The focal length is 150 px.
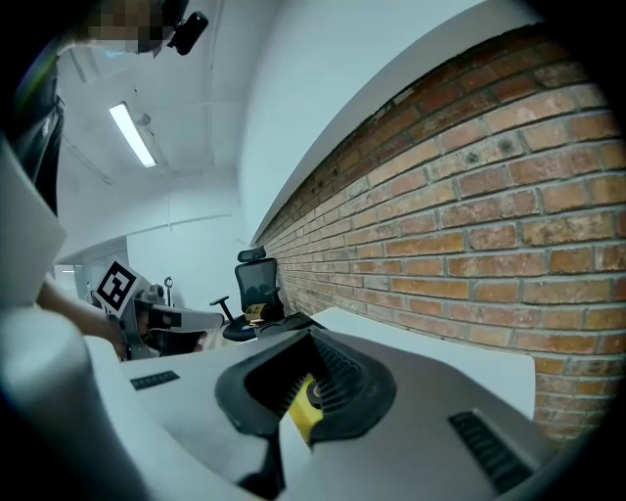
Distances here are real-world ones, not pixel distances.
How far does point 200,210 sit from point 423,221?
10.408 feet

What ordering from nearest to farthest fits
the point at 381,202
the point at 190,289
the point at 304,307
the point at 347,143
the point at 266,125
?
the point at 381,202, the point at 347,143, the point at 266,125, the point at 304,307, the point at 190,289

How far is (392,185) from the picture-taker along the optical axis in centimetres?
38.1

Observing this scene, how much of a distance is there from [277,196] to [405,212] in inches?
27.58

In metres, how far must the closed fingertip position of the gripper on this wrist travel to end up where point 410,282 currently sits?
0.407

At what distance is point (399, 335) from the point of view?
404 millimetres

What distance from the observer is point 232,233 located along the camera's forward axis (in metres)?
2.541

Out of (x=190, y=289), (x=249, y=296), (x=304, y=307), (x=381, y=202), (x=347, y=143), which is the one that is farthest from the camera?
(x=190, y=289)

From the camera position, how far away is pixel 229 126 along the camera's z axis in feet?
5.094

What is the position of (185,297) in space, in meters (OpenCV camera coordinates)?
(-2.282, 0.759, 2.070)

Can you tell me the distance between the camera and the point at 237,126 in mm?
1605

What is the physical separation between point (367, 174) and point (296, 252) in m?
0.749

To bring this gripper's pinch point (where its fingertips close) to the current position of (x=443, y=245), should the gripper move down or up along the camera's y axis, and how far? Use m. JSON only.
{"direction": "up", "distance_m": 0.077}

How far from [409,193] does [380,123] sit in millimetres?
243

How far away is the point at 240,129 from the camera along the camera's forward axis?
1701mm

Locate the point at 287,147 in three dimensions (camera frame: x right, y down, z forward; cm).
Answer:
(-12.8, -50.2, 59.4)

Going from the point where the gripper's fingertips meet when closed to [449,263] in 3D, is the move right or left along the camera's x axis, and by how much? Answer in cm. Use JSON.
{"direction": "right", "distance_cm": 33.7}

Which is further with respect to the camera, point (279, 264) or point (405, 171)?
point (279, 264)

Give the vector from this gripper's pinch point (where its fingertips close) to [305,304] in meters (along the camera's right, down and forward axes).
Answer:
(-0.063, 0.338, 1.019)

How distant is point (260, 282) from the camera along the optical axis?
1513 mm

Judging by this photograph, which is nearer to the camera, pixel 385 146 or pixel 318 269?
pixel 385 146

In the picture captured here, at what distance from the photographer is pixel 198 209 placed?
2260 millimetres

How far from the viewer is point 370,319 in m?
0.551

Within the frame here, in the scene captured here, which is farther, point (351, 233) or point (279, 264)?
point (279, 264)

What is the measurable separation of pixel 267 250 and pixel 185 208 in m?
1.921

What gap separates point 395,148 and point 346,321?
642 millimetres

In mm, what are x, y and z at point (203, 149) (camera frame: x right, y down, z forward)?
(-1865, -1785, 1831)
